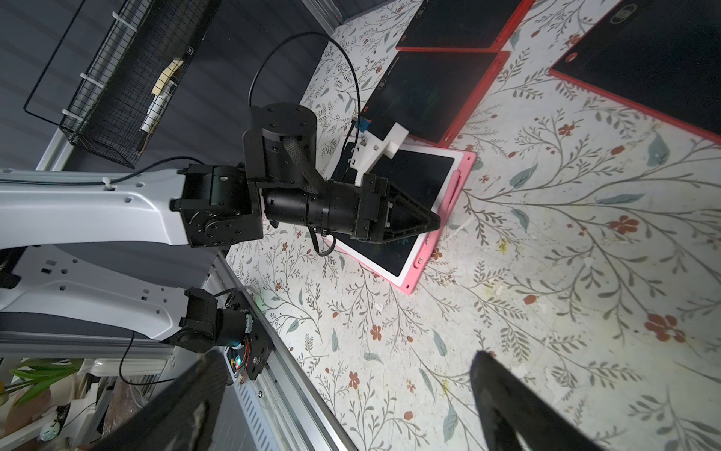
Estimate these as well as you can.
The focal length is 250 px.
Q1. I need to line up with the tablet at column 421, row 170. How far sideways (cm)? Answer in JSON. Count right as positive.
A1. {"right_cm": 10.1}

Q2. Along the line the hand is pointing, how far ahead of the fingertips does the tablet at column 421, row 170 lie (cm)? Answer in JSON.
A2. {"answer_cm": 29.4}

